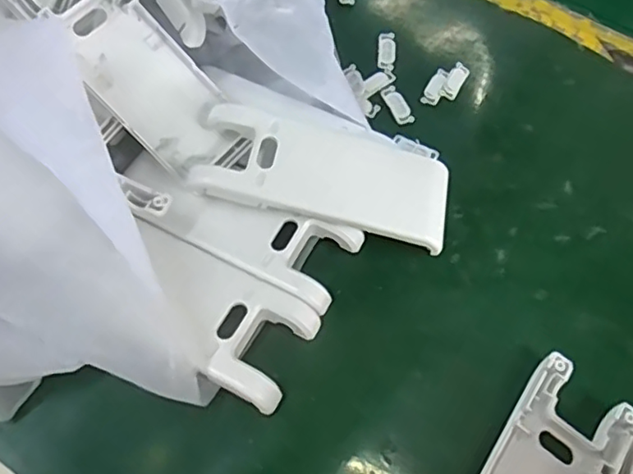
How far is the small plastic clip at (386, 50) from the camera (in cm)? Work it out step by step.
Edge pixels: (387, 32), (386, 72)
Physical size ≈ 2.0 cm
Size in pixels = √((387 - 386)² + (72 - 32)²) = 40 px
Focal length ≈ 590 px
Depth = focal length × physical size / size in pixels = 590 × 2.0 / 40 = 29.5 cm
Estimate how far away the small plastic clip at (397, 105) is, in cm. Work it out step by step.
Edge pixels: (386, 87), (408, 124)
Physical size ≈ 2.0 cm
Size in pixels = √((408 - 386)² + (124 - 87)²) = 43 px
Depth = focal length × physical size / size in pixels = 590 × 2.0 / 43 = 27.4 cm
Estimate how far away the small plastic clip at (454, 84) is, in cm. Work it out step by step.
Edge pixels: (464, 65), (445, 98)
Physical size ≈ 1.9 cm
Size in pixels = √((464 - 445)² + (98 - 65)²) = 38 px
Depth = focal length × physical size / size in pixels = 590 × 1.9 / 38 = 29.5 cm
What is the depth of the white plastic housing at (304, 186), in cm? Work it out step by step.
Edge pixels: (189, 168), (443, 237)
Physical size ≈ 10.7 cm
Size in pixels = √((443 - 189)² + (237 - 168)²) = 263 px
Depth = focal length × physical size / size in pixels = 590 × 10.7 / 263 = 24.0 cm
